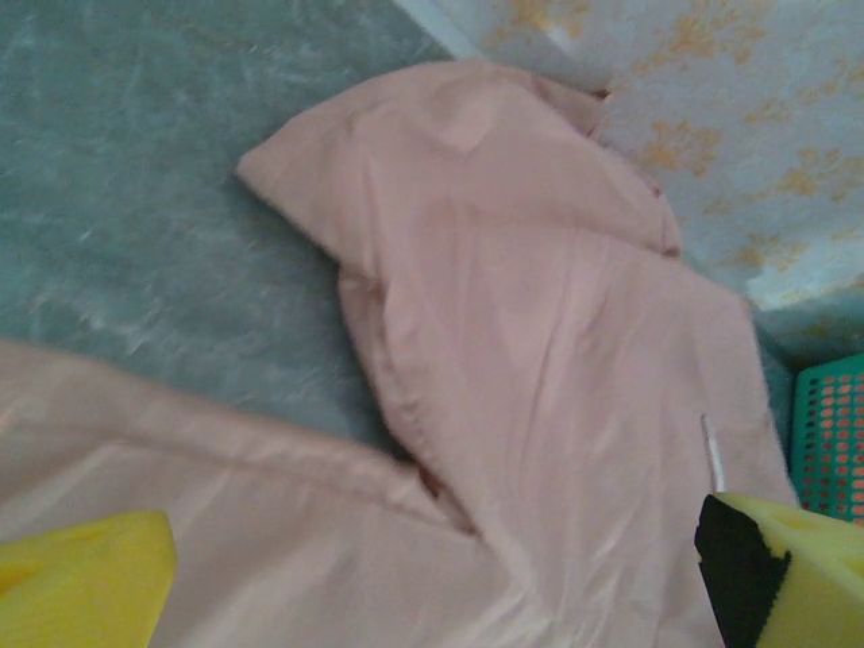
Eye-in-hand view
Q: In terms of the image's left and right, which way does the pink cloth at column 540, row 351 go to reach the pale drawstring at column 713, row 452?
A: right
Q: vertically in the picture, does the pink cloth at column 540, row 351 go down or up to reach the pale drawstring at column 713, row 452?
A: down
Q: Does forward motion of 6.8 inches put the gripper's fingertips on the far side of the point level with the pale drawstring at column 713, row 452?
A: Nope.
